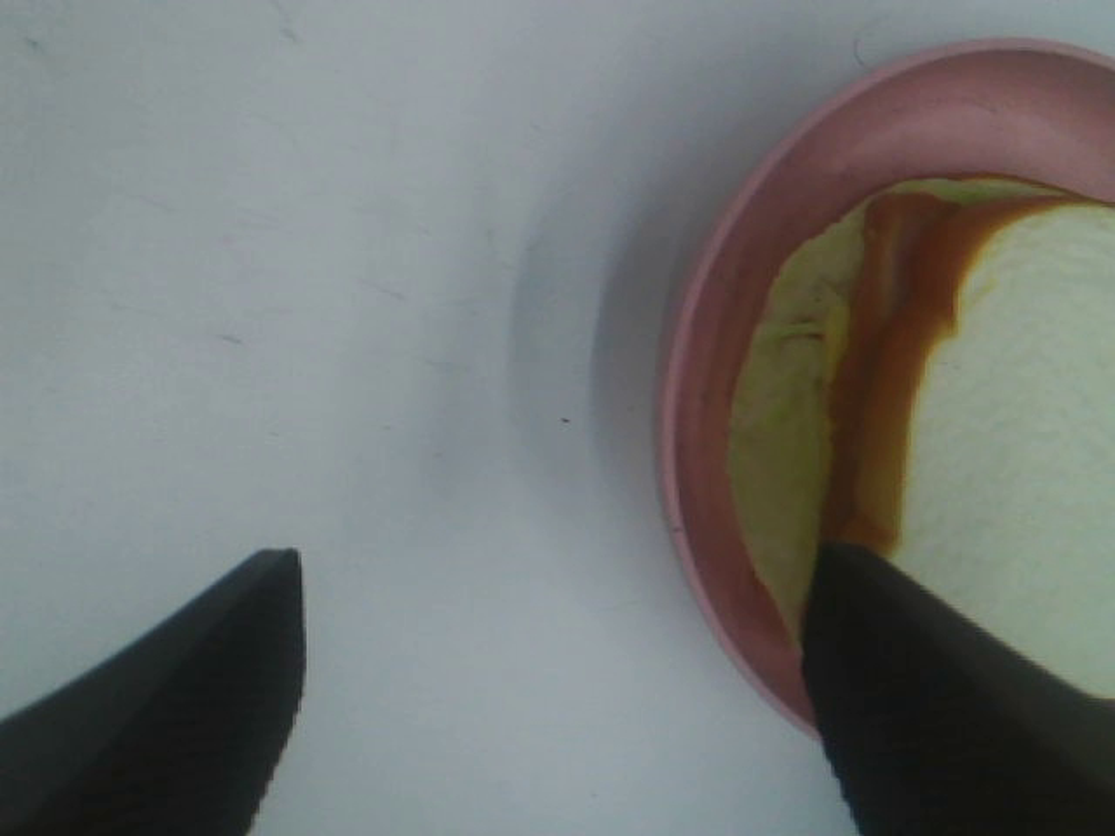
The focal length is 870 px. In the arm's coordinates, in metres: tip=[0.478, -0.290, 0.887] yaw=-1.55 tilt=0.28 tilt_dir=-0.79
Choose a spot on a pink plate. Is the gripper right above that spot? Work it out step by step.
Pink plate: pixel (697, 436)
Spot straight below the gripper: (450, 414)
Offset right in the picture ≈ 0.069 m
Offset up in the picture ≈ -0.005 m
Picture right, in the arm's axes = (cos(yaw), sin(yaw)) = (cos(-1.55), sin(-1.55)) = (0.021, -1.000)
Picture up, in the arm's axes = (-sin(yaw), cos(yaw)) = (1.000, 0.021)
Move = offset right × picture right + offset up × picture up = 0.069 × (0.021, -1.000) + (-0.005) × (1.000, 0.021) = (-0.004, -0.069) m
New position = tip + move = (0.478, -0.290) + (-0.004, -0.069) = (0.474, -0.359) m
Length of the move = √((-0.004)² + (-0.069)²) = 0.069 m
Lined up (within 0.02 m)? 0.069 ≥ 0.02, so no
